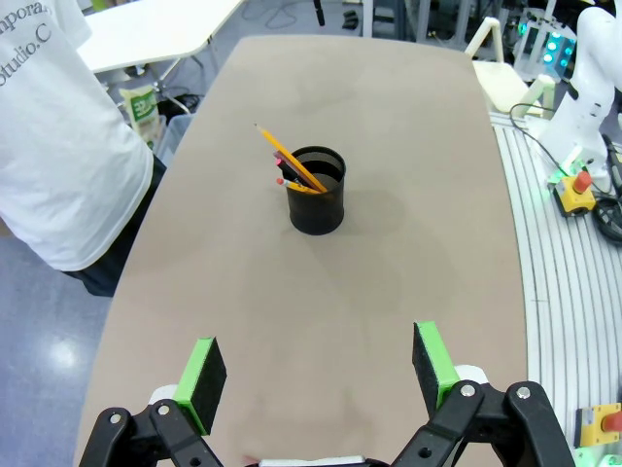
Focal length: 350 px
(1) Is the distance from the camera to point (x=85, y=413) smaller than the distance from the camera to point (x=86, y=95)?
A) Yes
B) No
Solution: A)
(2) does the camera sit more than 10 inches from point (x=58, y=152)
A) No
B) Yes
Solution: B)
(3) For point (x=589, y=348) and point (x=330, y=49), which is farther from the camera?
A) point (x=589, y=348)
B) point (x=330, y=49)
Solution: B)
(4) please estimate depth for point (x=386, y=446)
A) 24.3 inches
B) 14.4 inches
Solution: B)
(5) Find the depth of point (x=311, y=241).
A) 57.5 inches
B) 20.1 inches
C) 34.0 inches
Solution: B)
